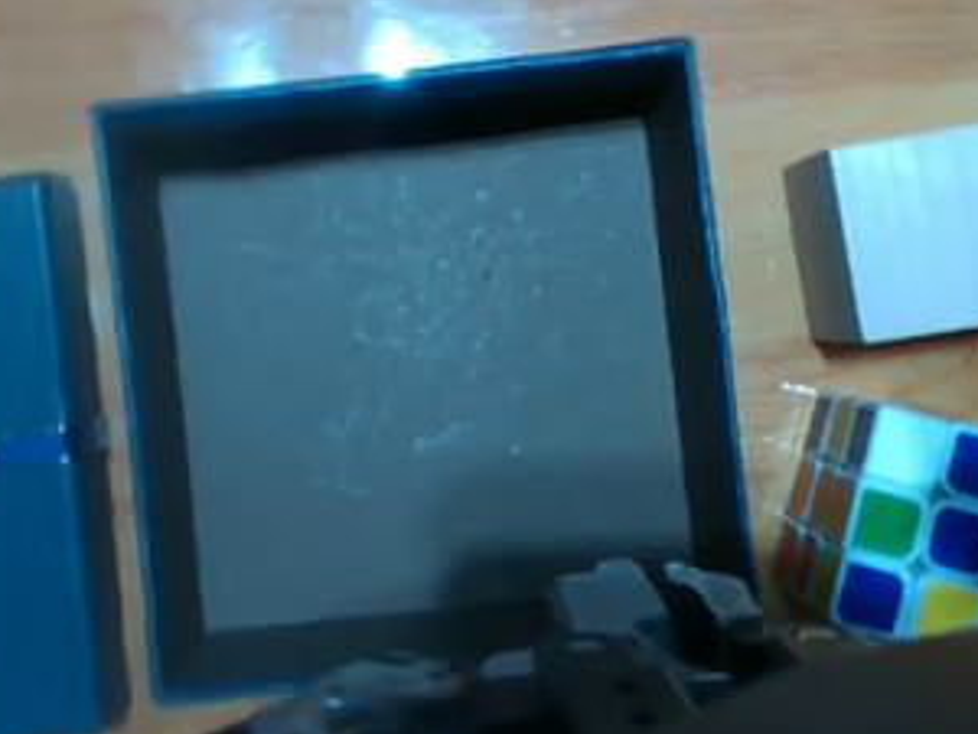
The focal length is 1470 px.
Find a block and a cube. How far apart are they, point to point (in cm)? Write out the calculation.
Block: pixel (917, 229), depth: about 37.0 cm
Cube: pixel (940, 507), depth: about 36.2 cm
Difference across the image: about 6.8 cm
Depth difference = 37.0 - 36.2 = 0.8 cm
Total distance = sqrt(difference across the image^2 + depth difference^2) = sqrt(6.8^2 + 0.8^2) = 6.8 cm
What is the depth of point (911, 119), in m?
0.421
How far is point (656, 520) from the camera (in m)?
0.419
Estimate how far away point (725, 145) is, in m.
0.422
